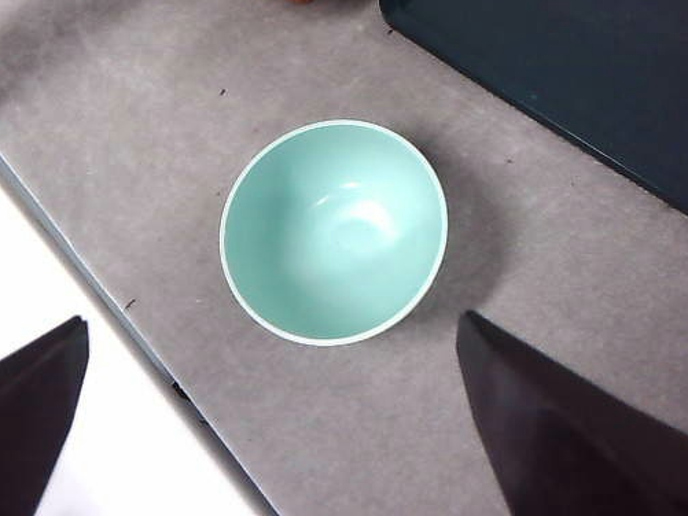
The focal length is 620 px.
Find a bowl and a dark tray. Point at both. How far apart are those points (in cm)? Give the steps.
Bowl: pixel (334, 231), depth ≈ 37.1 cm
Dark tray: pixel (571, 8), depth ≈ 36.7 cm
Gap in the image plane ≈ 19.2 cm
Depth gap = 37.1 - 36.7 = 0.4 cm
Distance = √(gap in the image plane² + depth gap²) = √(19.2² + 0.4²) = 19.2 cm
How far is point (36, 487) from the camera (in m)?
0.10
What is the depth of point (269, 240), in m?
0.37
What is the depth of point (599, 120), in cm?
33.9
